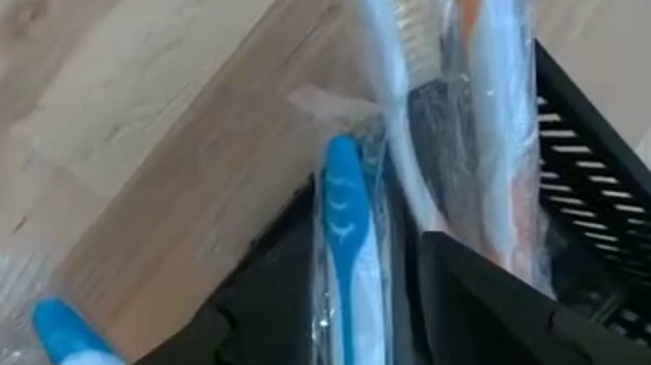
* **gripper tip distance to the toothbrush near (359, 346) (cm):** 2.2
